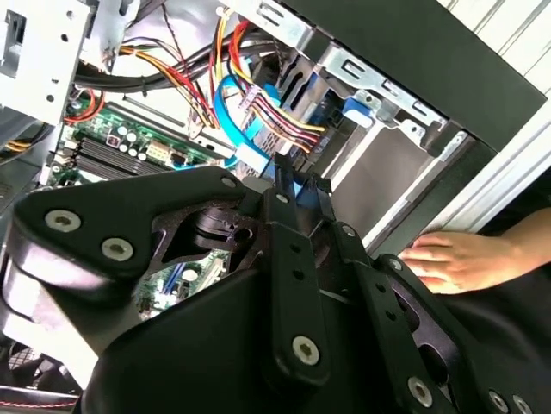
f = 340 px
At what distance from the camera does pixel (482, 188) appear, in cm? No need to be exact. 44cm
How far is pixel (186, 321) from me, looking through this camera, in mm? 67mm
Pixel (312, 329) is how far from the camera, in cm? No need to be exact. 7cm
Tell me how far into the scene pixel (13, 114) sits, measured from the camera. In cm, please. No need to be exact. 20cm
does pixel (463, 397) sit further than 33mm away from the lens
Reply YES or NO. YES
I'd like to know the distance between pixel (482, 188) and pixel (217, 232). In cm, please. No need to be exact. 44cm
